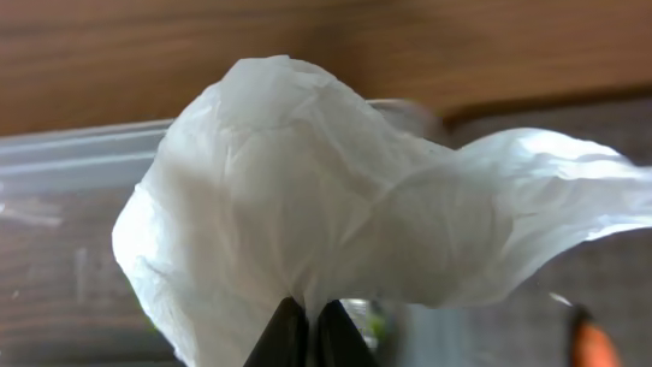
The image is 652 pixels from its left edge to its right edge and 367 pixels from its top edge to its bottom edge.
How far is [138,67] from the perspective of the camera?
0.883 feet

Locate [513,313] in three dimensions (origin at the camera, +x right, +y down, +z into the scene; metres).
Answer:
(0.108, 0.075, 0.230)

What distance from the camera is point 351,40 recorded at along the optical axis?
0.851 ft

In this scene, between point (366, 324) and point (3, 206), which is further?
point (3, 206)

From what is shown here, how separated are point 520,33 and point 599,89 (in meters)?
0.06

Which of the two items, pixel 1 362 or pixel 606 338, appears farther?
pixel 1 362

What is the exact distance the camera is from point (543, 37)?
0.817 ft

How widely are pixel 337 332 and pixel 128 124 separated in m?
0.25

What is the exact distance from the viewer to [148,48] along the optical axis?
27.0 cm

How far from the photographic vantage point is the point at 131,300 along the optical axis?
0.808 feet

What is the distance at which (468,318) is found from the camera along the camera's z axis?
231 millimetres

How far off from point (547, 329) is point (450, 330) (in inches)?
2.15

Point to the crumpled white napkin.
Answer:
(320,203)

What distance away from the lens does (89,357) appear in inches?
9.66

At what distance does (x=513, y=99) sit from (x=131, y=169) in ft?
0.82

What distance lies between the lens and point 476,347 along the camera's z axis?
0.23 meters

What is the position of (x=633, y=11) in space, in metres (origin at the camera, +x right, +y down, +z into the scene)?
(0.191, -0.107, 0.247)
